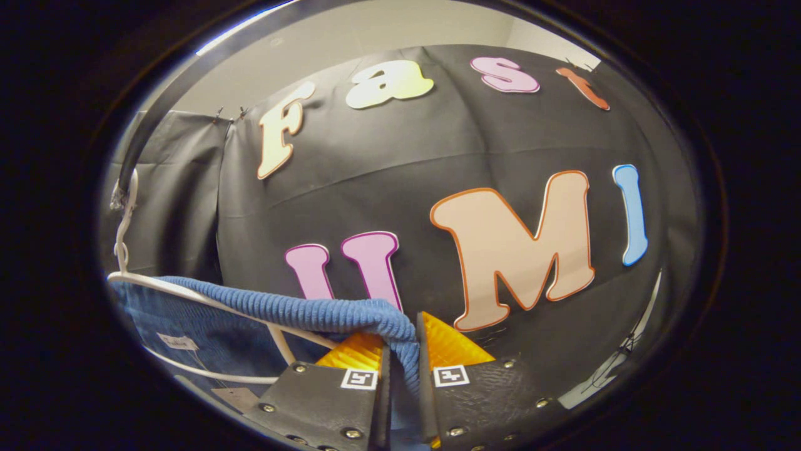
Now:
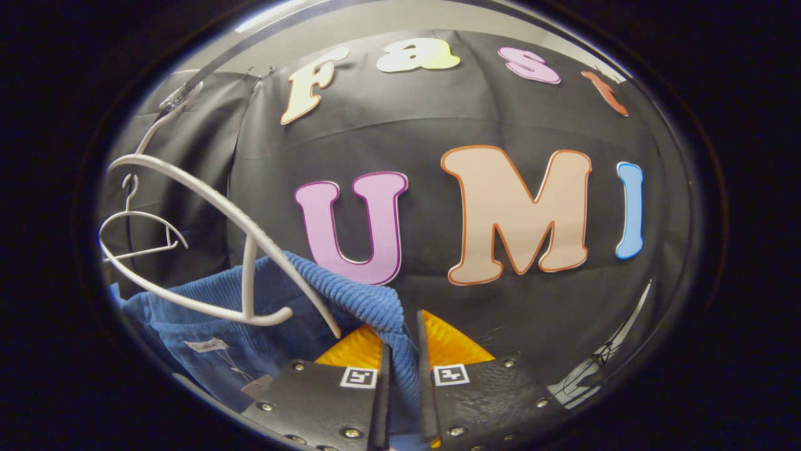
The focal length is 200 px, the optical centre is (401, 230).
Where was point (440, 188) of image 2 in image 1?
[433, 242]
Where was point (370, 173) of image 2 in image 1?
[357, 234]
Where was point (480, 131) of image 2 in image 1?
[468, 169]
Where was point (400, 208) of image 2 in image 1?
[395, 269]
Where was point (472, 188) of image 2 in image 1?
[467, 240]
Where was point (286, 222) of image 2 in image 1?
[282, 284]
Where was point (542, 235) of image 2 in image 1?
[546, 270]
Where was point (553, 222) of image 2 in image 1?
[556, 254]
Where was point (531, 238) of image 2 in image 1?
[535, 275]
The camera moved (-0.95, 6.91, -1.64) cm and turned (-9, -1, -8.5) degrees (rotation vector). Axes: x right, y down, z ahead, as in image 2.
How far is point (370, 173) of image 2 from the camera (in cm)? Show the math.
In image 1: (357, 234)
Lens distortion: too large to triangulate
Estimated depth ≈ 41.3 cm
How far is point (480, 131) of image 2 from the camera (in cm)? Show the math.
In image 1: (468, 169)
Lens distortion: too large to triangulate
Estimated depth ≈ 34.6 cm
